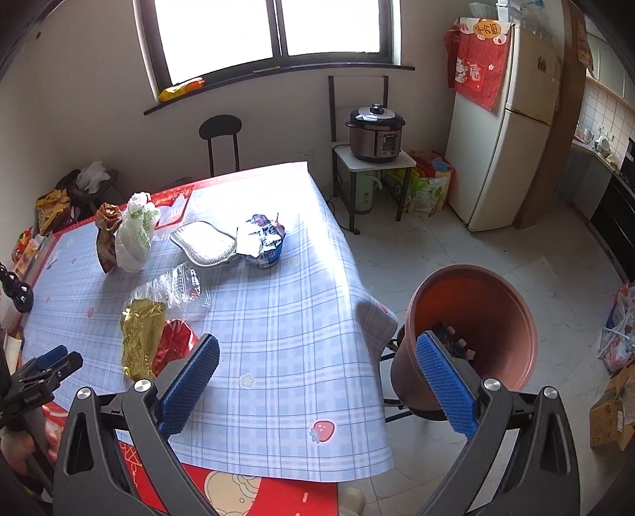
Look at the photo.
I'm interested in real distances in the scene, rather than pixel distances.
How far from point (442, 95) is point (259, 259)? 1.661 m
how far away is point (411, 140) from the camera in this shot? 1.450 m
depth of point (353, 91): 1.150 m
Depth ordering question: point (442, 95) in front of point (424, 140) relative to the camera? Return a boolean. true
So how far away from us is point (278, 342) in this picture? 0.301 m
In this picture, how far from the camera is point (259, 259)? 0.374 m
